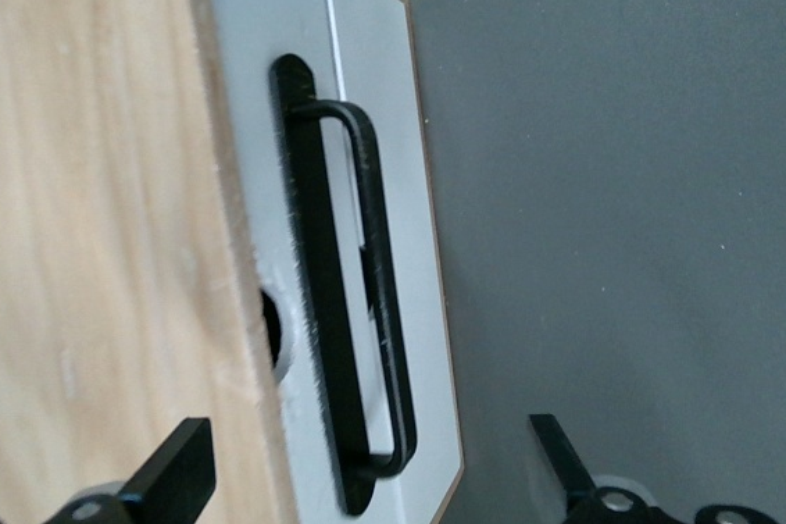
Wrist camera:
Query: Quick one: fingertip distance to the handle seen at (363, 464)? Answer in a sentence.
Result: The handle seen at (363, 464) is located 96 millimetres from the end effector's fingertips.
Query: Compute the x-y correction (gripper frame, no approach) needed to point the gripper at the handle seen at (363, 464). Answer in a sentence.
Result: The in-plane displacement from the gripper axis to the handle seen at (363, 464) amounts to 10 millimetres to the left and 47 millimetres down.
